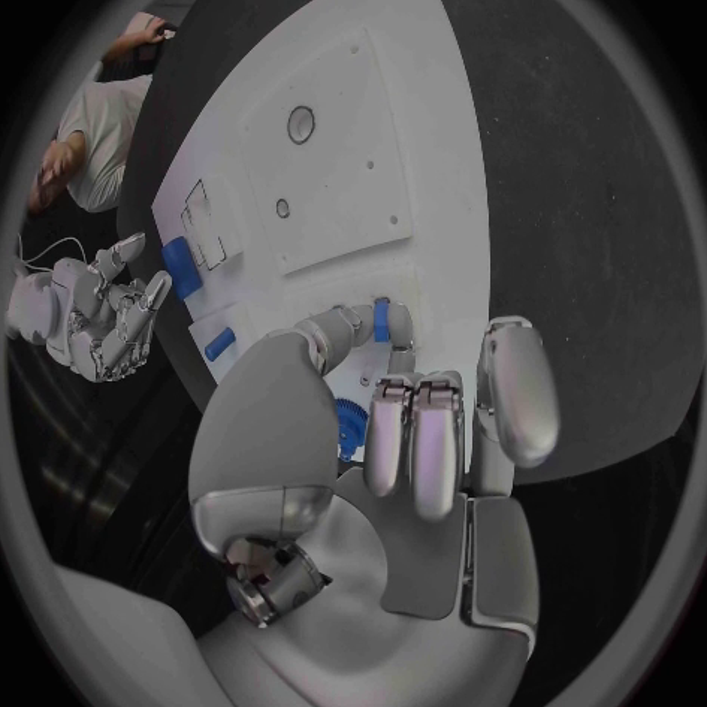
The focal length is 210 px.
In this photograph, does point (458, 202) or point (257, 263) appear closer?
point (458, 202)

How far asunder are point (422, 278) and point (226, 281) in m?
0.202

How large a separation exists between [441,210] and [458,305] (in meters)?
0.053

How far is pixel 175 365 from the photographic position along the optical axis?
0.407 meters

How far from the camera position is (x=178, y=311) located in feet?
0.911

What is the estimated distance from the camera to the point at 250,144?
0.113 meters

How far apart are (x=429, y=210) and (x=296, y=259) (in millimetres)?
100

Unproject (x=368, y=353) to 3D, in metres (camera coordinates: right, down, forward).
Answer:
(0.013, 0.000, 0.172)

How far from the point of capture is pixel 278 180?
0.400 ft

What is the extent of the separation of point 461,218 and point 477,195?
1.6cm

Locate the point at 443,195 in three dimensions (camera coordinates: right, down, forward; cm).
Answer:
(5.3, -7.6, 10.1)

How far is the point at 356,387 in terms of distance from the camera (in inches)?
7.83

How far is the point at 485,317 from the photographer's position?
124 millimetres

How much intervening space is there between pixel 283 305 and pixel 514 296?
0.190 m

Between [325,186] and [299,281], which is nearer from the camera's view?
[325,186]

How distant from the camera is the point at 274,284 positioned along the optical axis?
0.577 feet

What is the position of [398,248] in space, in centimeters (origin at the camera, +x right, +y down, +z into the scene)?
(2.9, -5.5, 12.6)

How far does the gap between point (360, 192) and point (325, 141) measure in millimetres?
36

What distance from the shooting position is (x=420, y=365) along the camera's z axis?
0.160 meters

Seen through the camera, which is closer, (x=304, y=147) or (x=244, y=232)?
(x=304, y=147)

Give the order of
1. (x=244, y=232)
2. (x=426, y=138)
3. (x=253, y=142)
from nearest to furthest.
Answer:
(x=426, y=138) → (x=253, y=142) → (x=244, y=232)

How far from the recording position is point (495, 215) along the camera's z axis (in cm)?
9.7

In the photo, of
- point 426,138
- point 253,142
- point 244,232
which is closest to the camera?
point 426,138
